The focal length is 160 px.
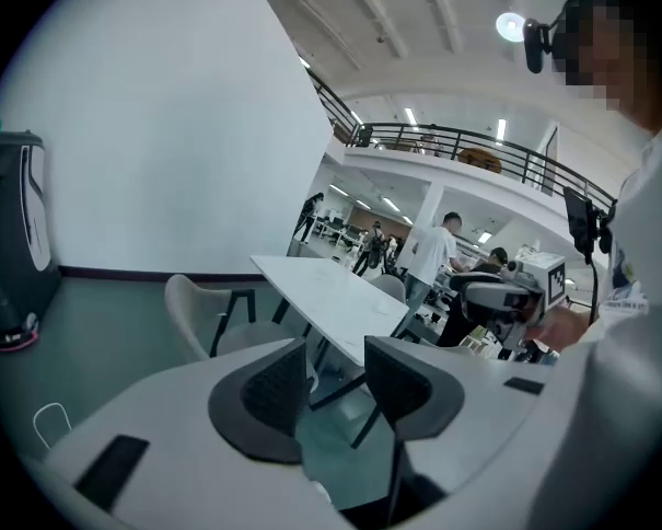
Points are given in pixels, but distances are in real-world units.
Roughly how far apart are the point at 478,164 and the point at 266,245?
394.2 cm

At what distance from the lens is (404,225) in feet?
16.75

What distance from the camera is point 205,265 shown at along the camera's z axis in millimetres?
1435

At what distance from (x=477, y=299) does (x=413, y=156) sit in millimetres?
3150

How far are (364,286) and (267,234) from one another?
4.124ft

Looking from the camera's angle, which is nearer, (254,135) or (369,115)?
(254,135)

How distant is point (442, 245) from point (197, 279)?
2657 millimetres

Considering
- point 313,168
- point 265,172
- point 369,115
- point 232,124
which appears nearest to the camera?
point 232,124

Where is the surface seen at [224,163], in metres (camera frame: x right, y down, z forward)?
(-0.909, -0.853, 1.134)

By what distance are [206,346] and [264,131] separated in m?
1.81

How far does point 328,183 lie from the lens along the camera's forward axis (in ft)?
16.19

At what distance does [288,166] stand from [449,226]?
1923 millimetres

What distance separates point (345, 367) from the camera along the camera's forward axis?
4.277ft

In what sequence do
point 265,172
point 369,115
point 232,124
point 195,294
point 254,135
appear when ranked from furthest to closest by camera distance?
point 369,115 → point 265,172 → point 254,135 → point 232,124 → point 195,294

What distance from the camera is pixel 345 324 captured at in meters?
0.57

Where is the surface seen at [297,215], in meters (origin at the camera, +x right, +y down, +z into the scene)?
(-0.404, -0.590, 1.892)

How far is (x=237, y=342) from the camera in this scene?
65.5 centimetres

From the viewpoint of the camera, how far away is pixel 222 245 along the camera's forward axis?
4.842ft

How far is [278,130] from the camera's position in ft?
4.12

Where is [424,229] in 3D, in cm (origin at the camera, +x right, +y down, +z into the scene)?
(153.3, -58.2, 247.0)

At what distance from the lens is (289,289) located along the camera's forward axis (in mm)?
656

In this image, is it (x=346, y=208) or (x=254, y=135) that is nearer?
(x=254, y=135)

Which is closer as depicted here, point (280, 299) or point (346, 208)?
point (280, 299)
